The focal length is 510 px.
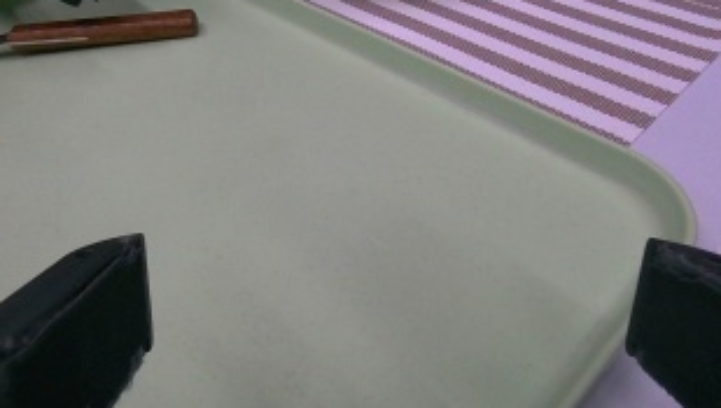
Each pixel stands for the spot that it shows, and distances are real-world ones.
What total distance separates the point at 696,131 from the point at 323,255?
161mm

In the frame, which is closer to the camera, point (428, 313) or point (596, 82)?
point (428, 313)

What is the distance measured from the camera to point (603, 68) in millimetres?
246

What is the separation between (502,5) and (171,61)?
0.185 metres

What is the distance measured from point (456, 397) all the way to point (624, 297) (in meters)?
0.062

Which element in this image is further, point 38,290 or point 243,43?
point 243,43

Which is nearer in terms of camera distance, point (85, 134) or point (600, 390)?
point (600, 390)

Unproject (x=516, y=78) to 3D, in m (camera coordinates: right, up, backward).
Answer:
(0.073, 0.059, -0.242)

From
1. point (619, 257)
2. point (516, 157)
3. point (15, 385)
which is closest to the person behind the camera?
point (15, 385)

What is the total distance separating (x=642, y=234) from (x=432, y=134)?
85 millimetres

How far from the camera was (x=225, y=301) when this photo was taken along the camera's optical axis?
0.527 feet

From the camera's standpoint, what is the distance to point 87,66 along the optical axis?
0.261m

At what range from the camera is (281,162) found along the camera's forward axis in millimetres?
205

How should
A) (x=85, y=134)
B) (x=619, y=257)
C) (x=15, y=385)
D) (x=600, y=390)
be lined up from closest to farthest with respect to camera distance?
1. (x=15, y=385)
2. (x=600, y=390)
3. (x=619, y=257)
4. (x=85, y=134)

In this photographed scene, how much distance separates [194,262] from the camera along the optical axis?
172mm

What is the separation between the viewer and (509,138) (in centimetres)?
20.8

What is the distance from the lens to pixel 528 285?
0.161m

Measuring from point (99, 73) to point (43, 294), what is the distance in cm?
22.6

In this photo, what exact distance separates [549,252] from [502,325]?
33mm

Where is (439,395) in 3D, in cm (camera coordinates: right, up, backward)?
(2.2, -5.2, -13.8)

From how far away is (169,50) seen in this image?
0.268 meters

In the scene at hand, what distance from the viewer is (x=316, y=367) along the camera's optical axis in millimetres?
145

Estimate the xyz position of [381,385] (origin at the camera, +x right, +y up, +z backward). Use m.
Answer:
(0.006, -0.051, -0.140)
